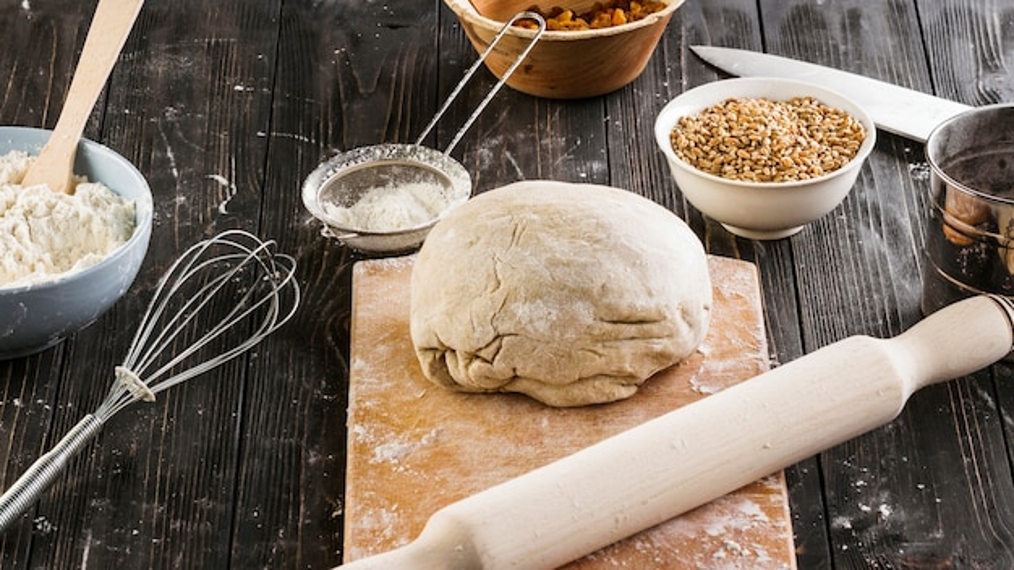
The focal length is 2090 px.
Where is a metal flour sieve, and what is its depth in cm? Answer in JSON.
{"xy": [400, 177], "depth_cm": 143.3}
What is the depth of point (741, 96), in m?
1.452
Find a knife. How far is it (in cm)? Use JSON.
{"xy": [849, 85], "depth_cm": 151.1}
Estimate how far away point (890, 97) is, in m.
1.501
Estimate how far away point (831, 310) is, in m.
1.358
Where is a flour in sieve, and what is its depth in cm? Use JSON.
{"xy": [392, 208], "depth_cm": 138.7}
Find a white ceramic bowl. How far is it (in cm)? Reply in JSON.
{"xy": [755, 195], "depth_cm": 136.0}
